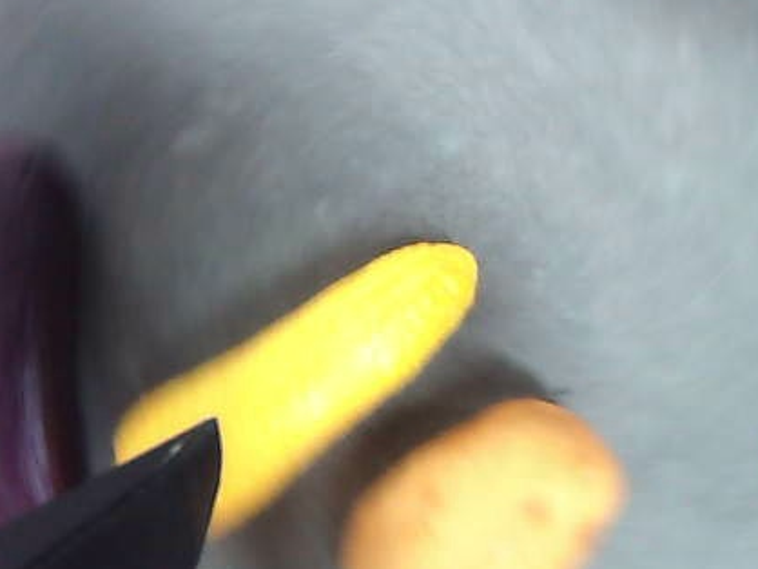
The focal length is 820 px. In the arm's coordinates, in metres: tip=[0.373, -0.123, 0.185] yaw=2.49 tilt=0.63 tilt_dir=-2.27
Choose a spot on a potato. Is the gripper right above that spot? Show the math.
Potato: pixel (479, 530)
Spot straight below the gripper: (490, 470)
Gap right in the picture ≈ -0.004 m
Gap up in the picture ≈ -0.017 m
Picture right, in the arm's axes = (cos(yaw), sin(yaw)) = (cos(2.49), sin(2.49)) = (-0.795, 0.606)
Picture up, in the arm's axes = (-sin(yaw), cos(yaw)) = (-0.606, -0.795)
Move = gap right × picture right + gap up × picture up = -0.004 × (-0.795, 0.606) + (-0.017) × (-0.606, -0.795) = (0.013, 0.011) m
Target = tip + move = (0.373, -0.123) + (0.013, 0.011) = (0.386, -0.112) m
Length of the move = √(0.013² + 0.011²) = 0.017 m
Lined up (within 0.02 m)? 0.017 < 0.02, so yes
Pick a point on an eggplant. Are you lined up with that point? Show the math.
Eggplant: pixel (8, 319)
Spot straight below the gripper: (490, 470)
Gap right in the picture ≈ -0.155 m
Gap up in the picture ≈ 0.049 m
Picture right, in the arm's axes = (cos(yaw), sin(yaw)) = (cos(2.49), sin(2.49)) = (-0.795, 0.606)
Picture up, in the arm's axes = (-sin(yaw), cos(yaw)) = (-0.606, -0.795)
Move = gap right × picture right + gap up × picture up = -0.155 × (-0.795, 0.606) + 0.049 × (-0.606, -0.795) = (0.094, -0.133) m
Target = tip + move = (0.373, -0.123) + (0.094, -0.133) = (0.467, -0.256) m
Length of the move = √(0.094² + (-0.133)²) = 0.163 m
Lined up (within 0.02 m)? 0.163 ≥ 0.02, so no
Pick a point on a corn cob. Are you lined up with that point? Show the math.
Corn cob: pixel (316, 366)
Spot straight below the gripper: (490, 470)
Gap right in the picture ≈ -0.056 m
Gap up in the picture ≈ 0.034 m
Picture right, in the arm's axes = (cos(yaw), sin(yaw)) = (cos(2.49), sin(2.49)) = (-0.795, 0.606)
Picture up, in the arm's axes = (-sin(yaw), cos(yaw)) = (-0.606, -0.795)
Move = gap right × picture right + gap up × picture up = -0.056 × (-0.795, 0.606) + 0.034 × (-0.606, -0.795) = (0.024, -0.061) m
Target = tip + move = (0.373, -0.123) + (0.024, -0.061) = (0.397, -0.184) m
Length of the move = √(0.024² + (-0.061)²) = 0.066 m
Lined up (within 0.02 m)? 0.066 ≥ 0.02, so no
